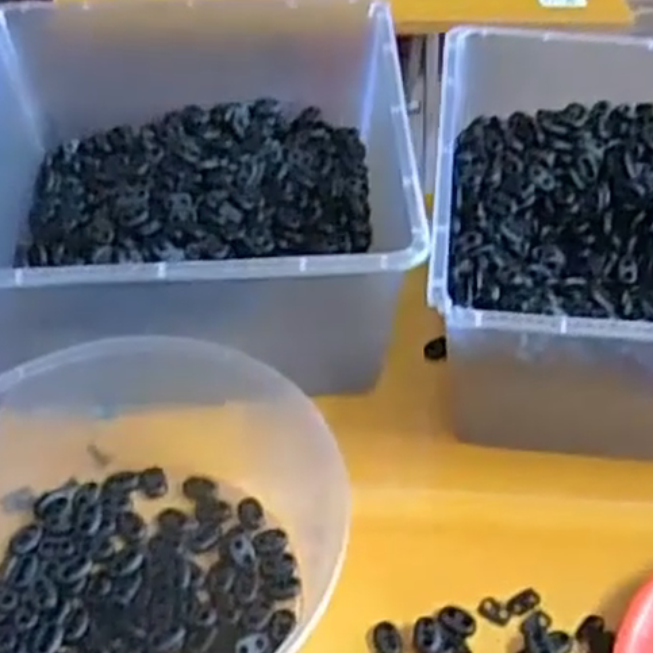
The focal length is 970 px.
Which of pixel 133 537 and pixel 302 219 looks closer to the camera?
pixel 133 537

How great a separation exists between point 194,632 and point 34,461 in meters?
0.167

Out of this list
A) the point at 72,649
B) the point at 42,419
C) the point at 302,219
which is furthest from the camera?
the point at 302,219

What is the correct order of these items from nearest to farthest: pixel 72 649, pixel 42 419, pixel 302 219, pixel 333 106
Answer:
1. pixel 72 649
2. pixel 42 419
3. pixel 302 219
4. pixel 333 106

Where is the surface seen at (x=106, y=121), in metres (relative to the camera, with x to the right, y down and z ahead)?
(-0.177, -0.165, 0.789)

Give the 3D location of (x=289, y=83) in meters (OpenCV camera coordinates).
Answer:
(-0.029, -0.195, 0.778)

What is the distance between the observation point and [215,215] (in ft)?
2.317

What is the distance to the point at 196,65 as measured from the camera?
0.776 meters

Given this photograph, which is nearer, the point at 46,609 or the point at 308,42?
the point at 46,609

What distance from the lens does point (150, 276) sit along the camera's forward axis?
1.765 ft

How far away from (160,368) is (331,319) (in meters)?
0.123

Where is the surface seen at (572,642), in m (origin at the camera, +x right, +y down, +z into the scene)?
(0.136, 0.175, 0.529)

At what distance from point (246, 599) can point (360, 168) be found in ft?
1.159

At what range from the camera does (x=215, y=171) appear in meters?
0.730

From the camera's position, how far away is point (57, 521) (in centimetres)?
57.9

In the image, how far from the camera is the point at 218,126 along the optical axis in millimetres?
766

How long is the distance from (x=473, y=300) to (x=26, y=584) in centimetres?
30.0

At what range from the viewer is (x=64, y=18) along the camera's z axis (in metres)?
0.747

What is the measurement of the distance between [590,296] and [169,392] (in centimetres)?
27.2

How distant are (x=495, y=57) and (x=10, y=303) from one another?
0.594 meters

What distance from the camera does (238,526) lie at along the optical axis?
576mm

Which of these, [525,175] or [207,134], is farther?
[207,134]

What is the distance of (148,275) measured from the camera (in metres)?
0.539
